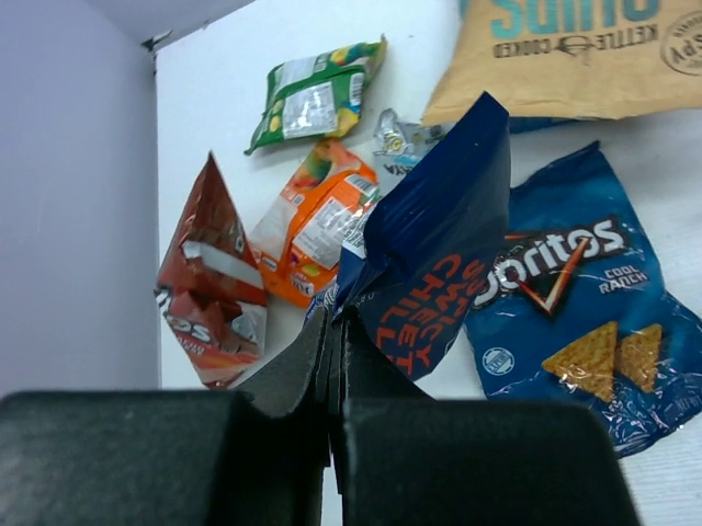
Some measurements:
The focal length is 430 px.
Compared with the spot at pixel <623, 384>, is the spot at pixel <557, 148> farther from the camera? Yes.
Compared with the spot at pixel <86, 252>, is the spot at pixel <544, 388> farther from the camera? No.
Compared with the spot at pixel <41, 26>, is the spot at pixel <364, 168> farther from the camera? No.
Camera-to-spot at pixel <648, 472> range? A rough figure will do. 31 centimetres.
